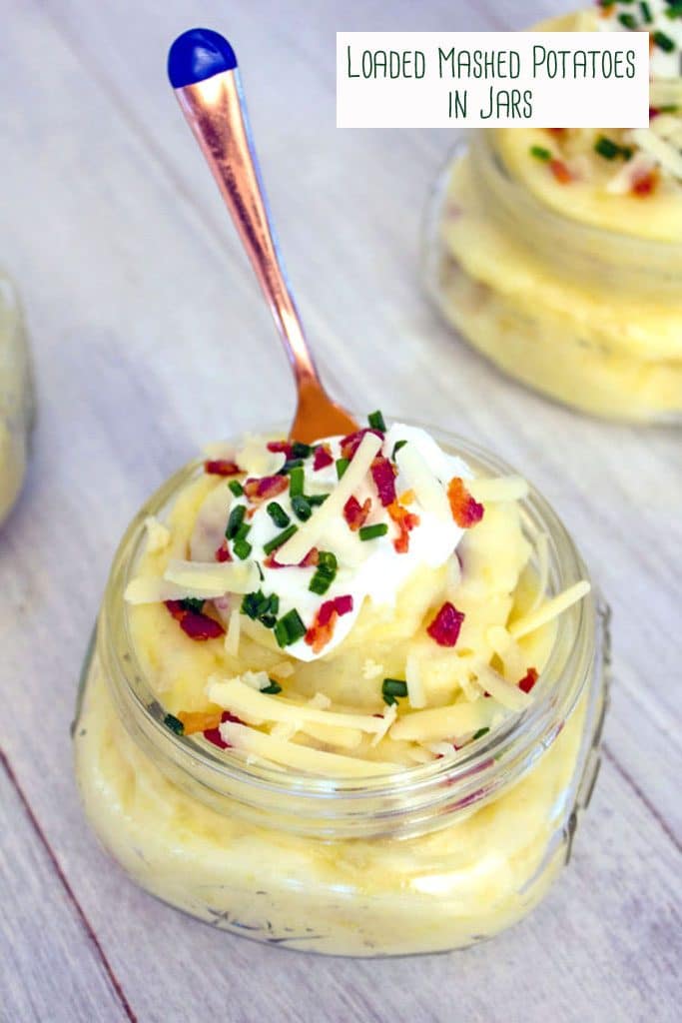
### Determine whether the copper spoon is positioned at a distance of less than 60 centimetres from the camera. Write 1 for yes and 0 for no.
1

### Determine whether the shredded cheese @ (282, 707) is positioned at a distance of less than 10 centimetres from the camera. Write 1 for yes and 0 for no.
0

### Determine whether the jar rim @ (409, 779) is positioned at a distance of less than 15 centimetres from the camera. Write 1 for yes and 0 for no.
0

